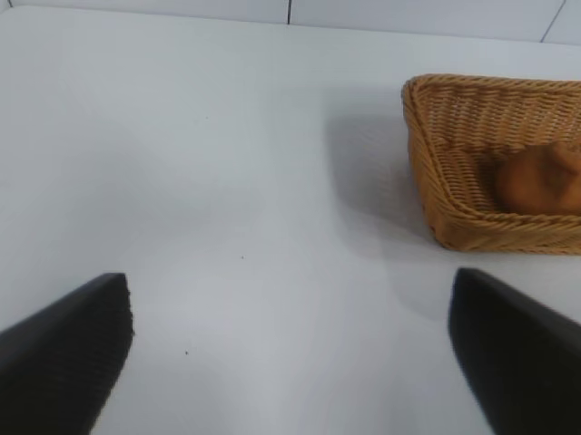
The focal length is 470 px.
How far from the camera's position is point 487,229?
0.374 metres

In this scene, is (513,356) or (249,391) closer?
(513,356)

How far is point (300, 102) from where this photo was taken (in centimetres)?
57.5

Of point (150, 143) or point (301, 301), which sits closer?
point (301, 301)

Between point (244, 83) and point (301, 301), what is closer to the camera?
point (301, 301)

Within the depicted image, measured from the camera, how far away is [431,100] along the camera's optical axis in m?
0.493

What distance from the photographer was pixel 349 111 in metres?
0.575

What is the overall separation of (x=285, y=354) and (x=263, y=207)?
0.152m

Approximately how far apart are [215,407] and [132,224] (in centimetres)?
18.6

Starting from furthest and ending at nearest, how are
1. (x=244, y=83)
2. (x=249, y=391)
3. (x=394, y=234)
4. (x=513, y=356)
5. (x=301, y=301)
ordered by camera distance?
(x=244, y=83)
(x=394, y=234)
(x=301, y=301)
(x=249, y=391)
(x=513, y=356)

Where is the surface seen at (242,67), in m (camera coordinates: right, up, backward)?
(-0.069, 0.178, -0.607)

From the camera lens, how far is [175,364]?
0.364 m

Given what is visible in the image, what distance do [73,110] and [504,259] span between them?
18.95 inches

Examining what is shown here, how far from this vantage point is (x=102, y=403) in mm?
109

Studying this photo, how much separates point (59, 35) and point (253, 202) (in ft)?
1.197

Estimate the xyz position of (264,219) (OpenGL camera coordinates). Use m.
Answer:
(-0.031, -0.014, -0.459)

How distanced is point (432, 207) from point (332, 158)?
5.67 inches

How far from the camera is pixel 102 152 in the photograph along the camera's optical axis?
49.2 cm

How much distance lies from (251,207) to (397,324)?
17.7cm

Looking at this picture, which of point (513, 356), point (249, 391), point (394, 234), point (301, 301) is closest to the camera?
point (513, 356)

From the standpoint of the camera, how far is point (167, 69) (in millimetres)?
588

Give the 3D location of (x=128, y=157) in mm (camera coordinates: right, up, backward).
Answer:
(-175, 50, -491)

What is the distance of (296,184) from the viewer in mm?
492
